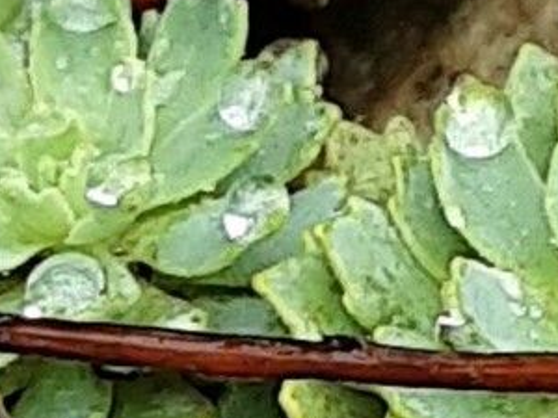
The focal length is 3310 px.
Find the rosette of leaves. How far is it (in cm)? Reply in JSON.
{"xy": [80, 127], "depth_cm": 18.5}
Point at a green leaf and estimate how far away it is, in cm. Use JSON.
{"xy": [493, 182], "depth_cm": 18.0}
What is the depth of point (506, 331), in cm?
17.7
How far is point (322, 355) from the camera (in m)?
0.170
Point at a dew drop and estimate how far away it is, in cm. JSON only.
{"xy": [475, 123], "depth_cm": 18.0}
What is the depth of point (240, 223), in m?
0.184
